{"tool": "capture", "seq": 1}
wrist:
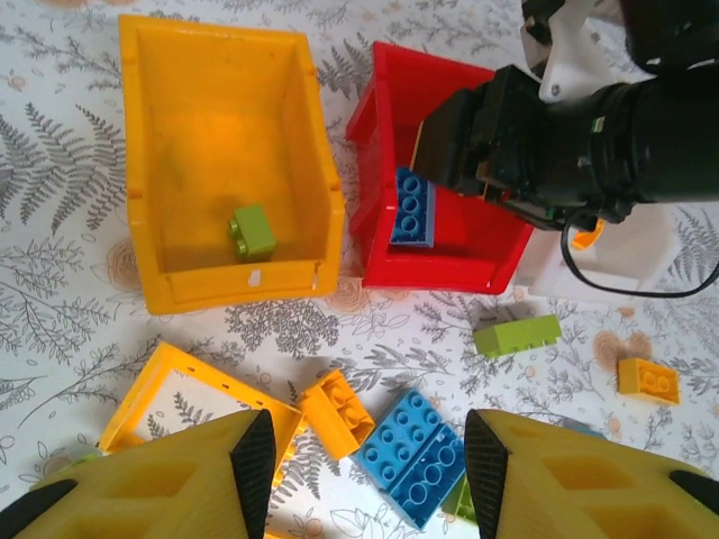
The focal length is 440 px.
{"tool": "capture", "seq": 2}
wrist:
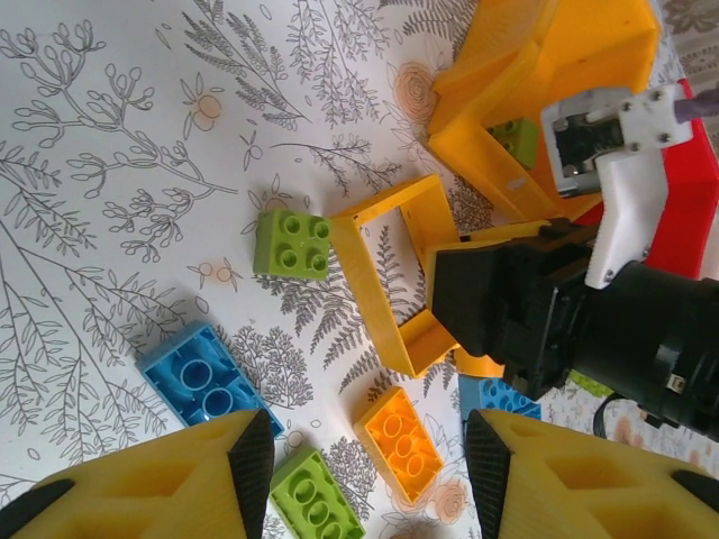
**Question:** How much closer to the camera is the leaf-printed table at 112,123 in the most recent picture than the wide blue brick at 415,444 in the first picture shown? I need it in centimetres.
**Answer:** 11.5 cm

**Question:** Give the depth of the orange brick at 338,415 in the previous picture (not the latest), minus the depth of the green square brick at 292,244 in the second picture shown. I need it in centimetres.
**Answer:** 6.2 cm

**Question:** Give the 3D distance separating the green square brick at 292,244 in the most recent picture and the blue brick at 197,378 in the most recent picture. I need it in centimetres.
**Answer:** 7.4 cm

